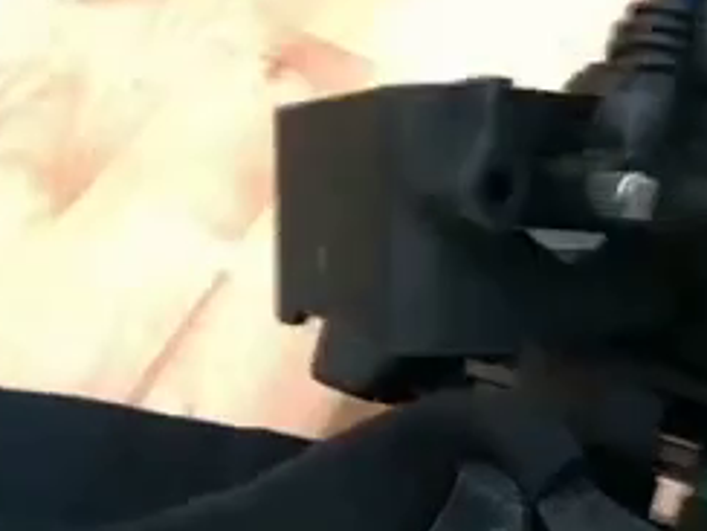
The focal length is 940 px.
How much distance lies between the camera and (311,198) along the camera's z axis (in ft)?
0.43

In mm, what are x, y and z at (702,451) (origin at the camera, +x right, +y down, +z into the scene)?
(56, 29, 143)

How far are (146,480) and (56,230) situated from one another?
8.5 cm

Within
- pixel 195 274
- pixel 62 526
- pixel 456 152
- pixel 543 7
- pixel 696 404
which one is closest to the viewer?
pixel 456 152

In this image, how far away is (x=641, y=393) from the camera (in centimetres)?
14.4

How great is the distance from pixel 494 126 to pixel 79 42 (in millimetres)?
246

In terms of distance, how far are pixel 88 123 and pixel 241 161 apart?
1.89 inches

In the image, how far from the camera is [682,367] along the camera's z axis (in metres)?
0.14

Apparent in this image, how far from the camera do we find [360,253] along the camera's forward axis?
0.388ft

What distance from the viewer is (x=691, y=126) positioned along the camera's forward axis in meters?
0.12

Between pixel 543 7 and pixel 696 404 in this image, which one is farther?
pixel 543 7

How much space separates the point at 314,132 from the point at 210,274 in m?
0.15

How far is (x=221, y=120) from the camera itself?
0.31 m

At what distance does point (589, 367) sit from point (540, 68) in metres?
0.21

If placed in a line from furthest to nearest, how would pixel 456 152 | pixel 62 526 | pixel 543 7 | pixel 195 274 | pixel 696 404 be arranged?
pixel 543 7 > pixel 195 274 > pixel 62 526 > pixel 696 404 > pixel 456 152

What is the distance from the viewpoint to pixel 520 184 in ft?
0.35

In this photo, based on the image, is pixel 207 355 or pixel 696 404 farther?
pixel 207 355

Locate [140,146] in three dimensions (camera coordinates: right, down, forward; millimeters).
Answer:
(-64, -36, 298)

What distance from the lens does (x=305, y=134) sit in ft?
0.45

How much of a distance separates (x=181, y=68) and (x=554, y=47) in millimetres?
134

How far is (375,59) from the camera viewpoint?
332 millimetres

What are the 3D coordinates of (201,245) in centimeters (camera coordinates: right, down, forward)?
(-4.4, -0.5, 28.0)

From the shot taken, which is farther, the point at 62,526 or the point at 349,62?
the point at 349,62
